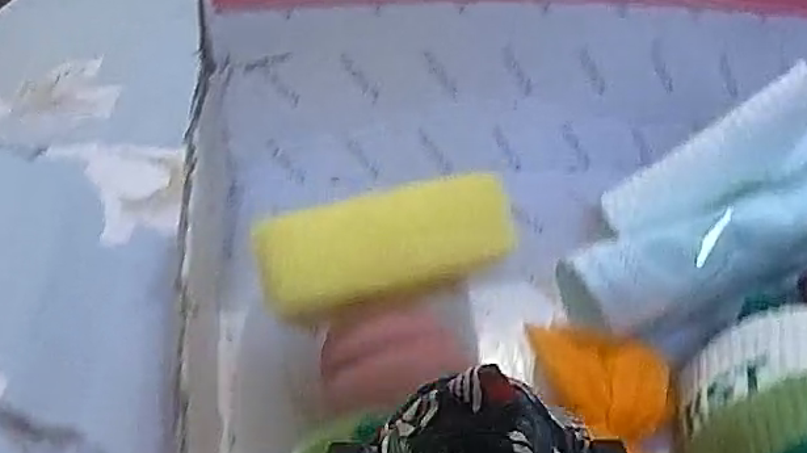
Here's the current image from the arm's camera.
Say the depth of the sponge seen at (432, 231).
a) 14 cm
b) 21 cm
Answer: b
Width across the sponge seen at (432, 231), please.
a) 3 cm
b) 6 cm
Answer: a
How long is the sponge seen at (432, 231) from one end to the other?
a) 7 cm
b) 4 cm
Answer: a
